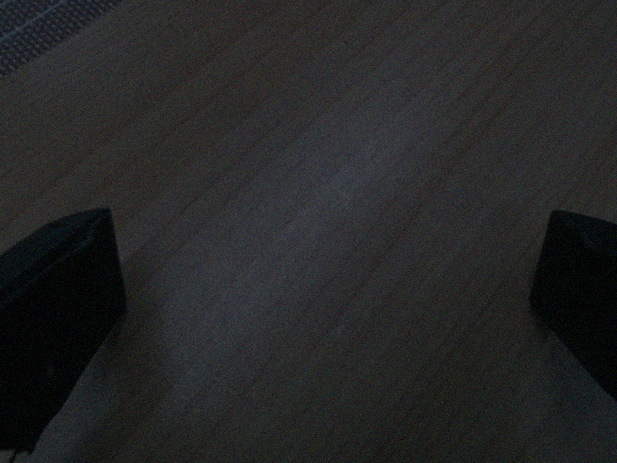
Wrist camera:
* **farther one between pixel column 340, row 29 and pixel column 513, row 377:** pixel column 340, row 29
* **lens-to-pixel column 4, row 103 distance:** 112 millimeters
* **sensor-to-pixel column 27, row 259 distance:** 61 millimeters
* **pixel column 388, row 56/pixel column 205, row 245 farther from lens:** pixel column 388, row 56
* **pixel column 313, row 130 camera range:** 112 millimeters
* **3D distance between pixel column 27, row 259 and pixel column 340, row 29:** 107 millimeters
